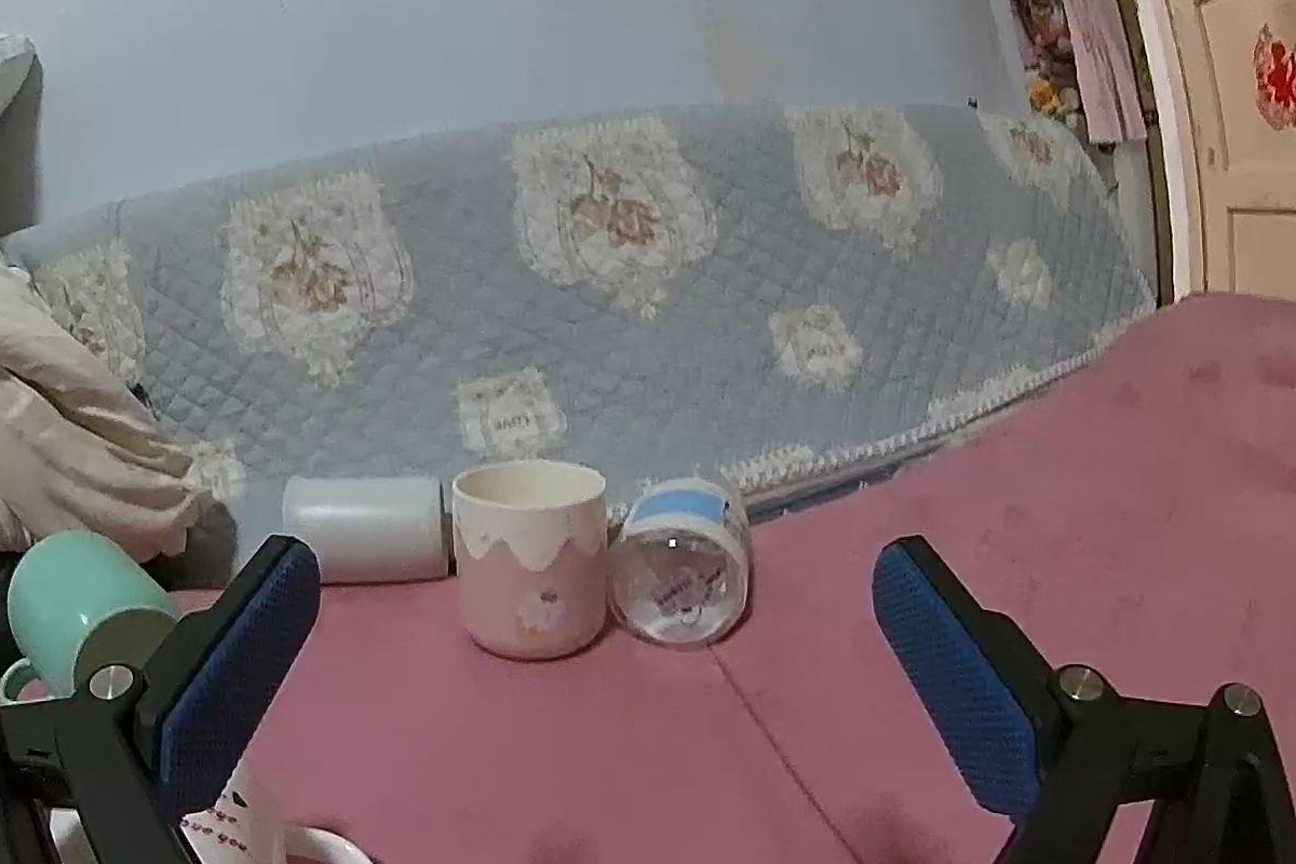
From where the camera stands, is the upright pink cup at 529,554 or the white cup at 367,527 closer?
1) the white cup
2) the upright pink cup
2
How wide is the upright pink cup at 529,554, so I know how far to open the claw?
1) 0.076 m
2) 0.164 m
1
